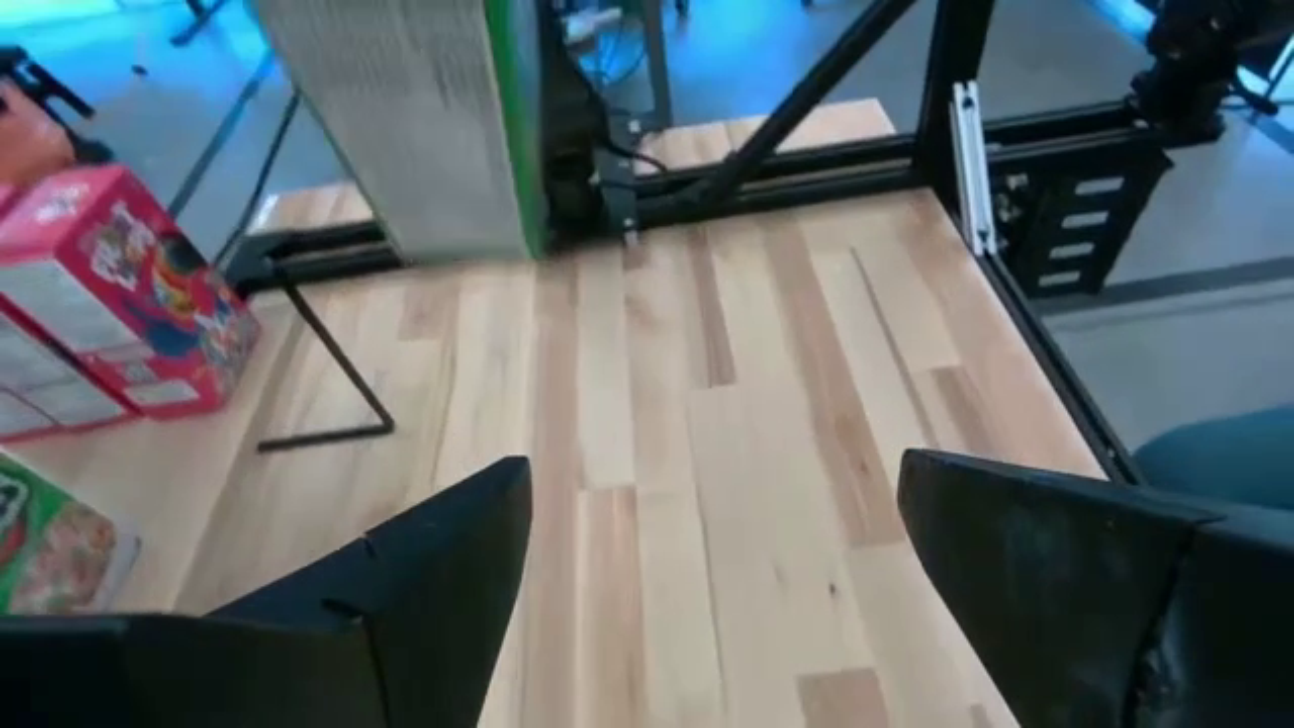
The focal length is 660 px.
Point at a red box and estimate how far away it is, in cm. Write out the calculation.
Pixel: (118, 292)
Opposite edges: (71, 352), (185, 237)
Size in pixels = √((185 - 71)² + (352 - 237)²) = 162 px
Actual size ≈ 8.1 cm
Depth = focal length · actual size / size in pixels = 660 · 8.1 / 162 = 33.0 cm
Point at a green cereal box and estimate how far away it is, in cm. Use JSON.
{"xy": [69, 553], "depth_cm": 28.4}
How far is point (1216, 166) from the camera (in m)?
2.094
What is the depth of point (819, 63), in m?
0.582
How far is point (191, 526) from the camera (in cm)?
32.6
